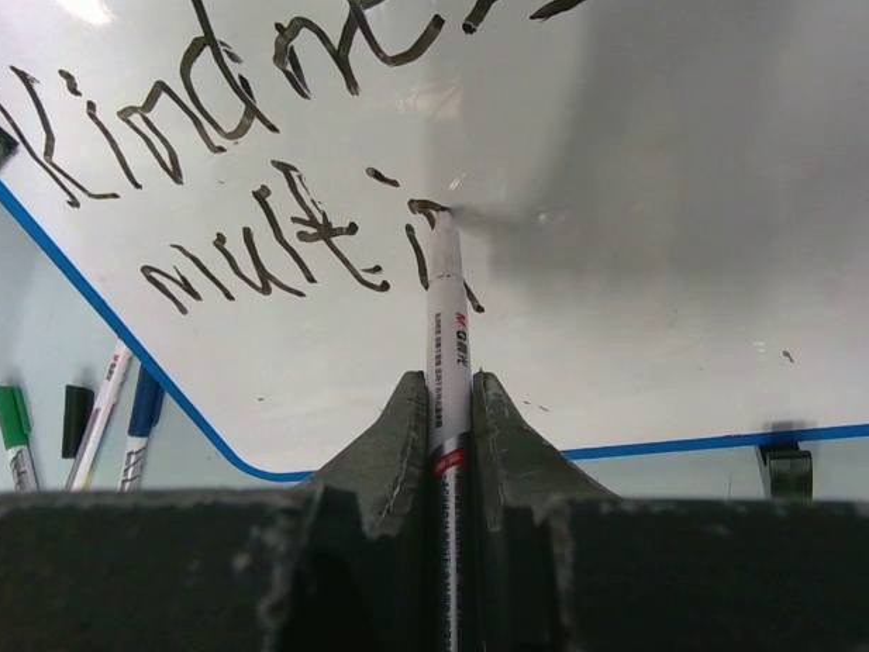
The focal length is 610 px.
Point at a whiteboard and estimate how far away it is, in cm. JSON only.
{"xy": [740, 152], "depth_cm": 14.6}
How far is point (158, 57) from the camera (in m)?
0.151
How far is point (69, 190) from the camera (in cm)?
18.2
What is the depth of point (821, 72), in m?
0.132
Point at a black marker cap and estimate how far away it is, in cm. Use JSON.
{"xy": [80, 397], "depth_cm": 34.5}
